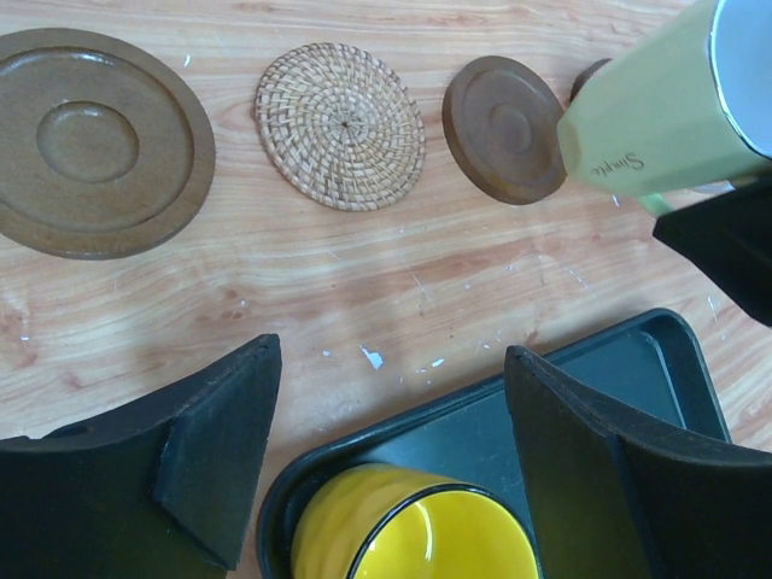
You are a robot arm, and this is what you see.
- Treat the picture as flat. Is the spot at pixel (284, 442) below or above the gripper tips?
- The spot at pixel (284, 442) appears below the gripper tips in the picture.
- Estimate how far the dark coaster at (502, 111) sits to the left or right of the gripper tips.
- Roughly 7.3 centimeters right for the dark coaster at (502, 111).
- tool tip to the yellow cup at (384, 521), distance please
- The yellow cup at (384, 521) is 6.4 centimeters away.
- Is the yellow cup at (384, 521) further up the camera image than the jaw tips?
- No.
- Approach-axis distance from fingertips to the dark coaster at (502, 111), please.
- About 23.4 centimeters.
